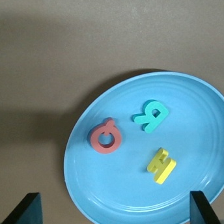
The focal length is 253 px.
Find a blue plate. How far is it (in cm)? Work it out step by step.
Pixel: (209, 142)
Opposite edges: (78, 209), (223, 97)
Size in pixels = √((223 - 78)² + (209 - 97)²) = 183 px
Physical size ≈ 19.3 cm
Depth = focal length × physical size / size in pixels = 253 × 19.3 / 183 = 26.7 cm
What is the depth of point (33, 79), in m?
0.236
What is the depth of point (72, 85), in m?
0.246
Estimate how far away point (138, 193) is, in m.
0.295
